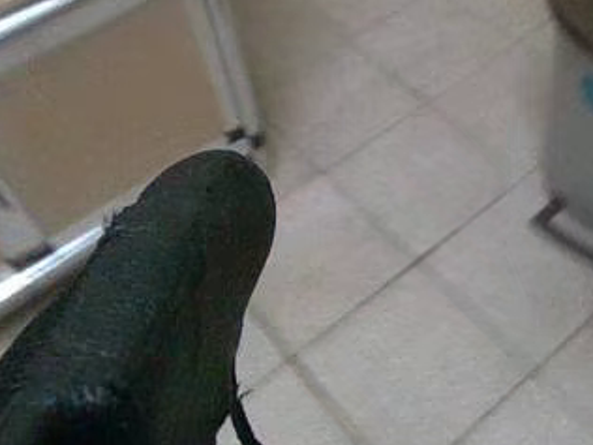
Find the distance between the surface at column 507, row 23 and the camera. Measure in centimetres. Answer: 113.9 centimetres.
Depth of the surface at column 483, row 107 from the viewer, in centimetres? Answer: 104.8 centimetres.
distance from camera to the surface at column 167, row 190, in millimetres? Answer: 86 millimetres.
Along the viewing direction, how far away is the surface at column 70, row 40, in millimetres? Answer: 739 millimetres.
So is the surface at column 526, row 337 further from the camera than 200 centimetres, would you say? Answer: No.
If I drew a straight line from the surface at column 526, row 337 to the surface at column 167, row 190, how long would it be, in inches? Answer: 32.7 inches.
